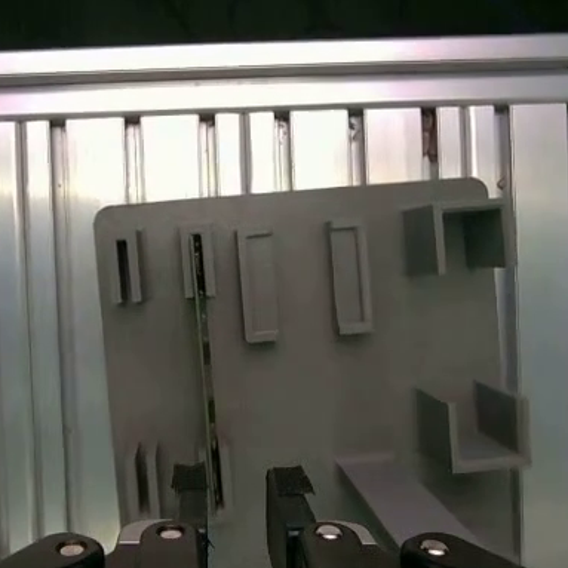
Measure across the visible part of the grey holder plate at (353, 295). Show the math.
Physical span ≈ 20.5 cm
Edges: (112, 411), (500, 378)
Span in pixels = sqrt((500 - 112)^2 + (411 - 378)^2) = 389 px
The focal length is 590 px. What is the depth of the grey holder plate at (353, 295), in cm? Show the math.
Depth = focal length * physical span / span in pixels = 590 * 20.5 / 389 = 31.1 cm
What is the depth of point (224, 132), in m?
0.31
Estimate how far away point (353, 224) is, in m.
0.29
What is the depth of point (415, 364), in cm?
30.6
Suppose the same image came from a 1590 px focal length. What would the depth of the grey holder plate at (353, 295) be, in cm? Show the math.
Depth = focal length * physical span / span in pixels = 1590 * 20.5 / 389 = 83.8 cm
